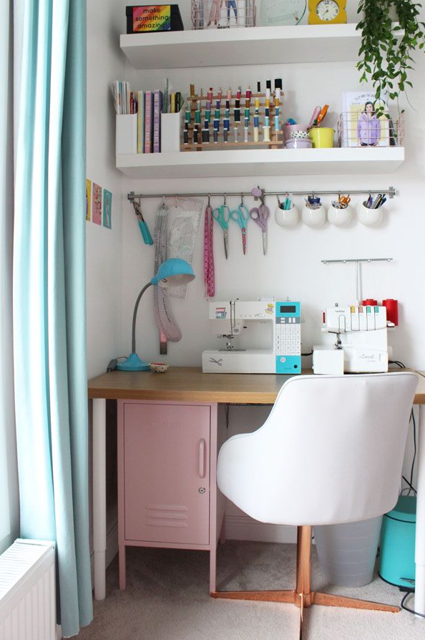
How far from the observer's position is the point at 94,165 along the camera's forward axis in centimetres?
220

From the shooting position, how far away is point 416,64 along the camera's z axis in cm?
246

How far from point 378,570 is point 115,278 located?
1671 mm

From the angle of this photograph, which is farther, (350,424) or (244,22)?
(244,22)

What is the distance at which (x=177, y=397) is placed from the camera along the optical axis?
74.7 inches

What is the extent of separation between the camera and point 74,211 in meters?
1.59

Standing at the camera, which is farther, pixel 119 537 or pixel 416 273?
pixel 416 273

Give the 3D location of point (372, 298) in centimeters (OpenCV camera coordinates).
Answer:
(72, -10, 251)

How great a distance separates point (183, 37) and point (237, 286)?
1.08 meters

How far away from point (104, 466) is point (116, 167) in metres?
1.28

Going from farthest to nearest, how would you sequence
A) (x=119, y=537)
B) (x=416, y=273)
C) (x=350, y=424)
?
(x=416, y=273), (x=119, y=537), (x=350, y=424)

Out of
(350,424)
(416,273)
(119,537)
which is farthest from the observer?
(416,273)

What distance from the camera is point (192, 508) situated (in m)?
2.05

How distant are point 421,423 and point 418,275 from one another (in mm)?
812

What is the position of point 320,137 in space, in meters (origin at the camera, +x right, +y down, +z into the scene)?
(0.45, -0.77, 2.33)

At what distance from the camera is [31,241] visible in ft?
4.90

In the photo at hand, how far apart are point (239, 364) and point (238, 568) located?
2.75 ft

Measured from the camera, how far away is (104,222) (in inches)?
92.2

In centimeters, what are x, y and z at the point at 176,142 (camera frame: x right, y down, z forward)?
(-15, -75, 234)

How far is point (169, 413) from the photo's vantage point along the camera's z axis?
6.71 ft

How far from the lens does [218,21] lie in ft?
7.72

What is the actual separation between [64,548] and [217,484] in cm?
63

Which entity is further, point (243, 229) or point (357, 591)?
point (243, 229)
